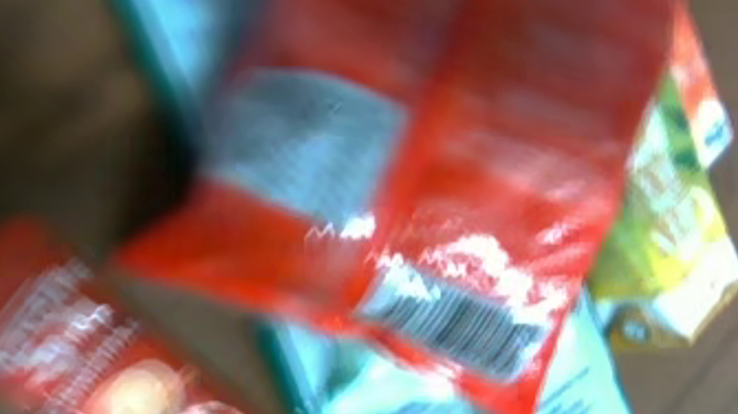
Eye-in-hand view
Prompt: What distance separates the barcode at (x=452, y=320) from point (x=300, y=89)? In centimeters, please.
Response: 6.3 cm

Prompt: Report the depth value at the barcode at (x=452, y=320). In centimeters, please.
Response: 16.7 cm

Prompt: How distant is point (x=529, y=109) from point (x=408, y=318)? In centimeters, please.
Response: 5.3 cm

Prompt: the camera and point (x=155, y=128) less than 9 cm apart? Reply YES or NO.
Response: NO

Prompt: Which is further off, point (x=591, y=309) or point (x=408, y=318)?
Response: point (x=591, y=309)

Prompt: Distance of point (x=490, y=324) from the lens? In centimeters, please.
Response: 16.9 cm

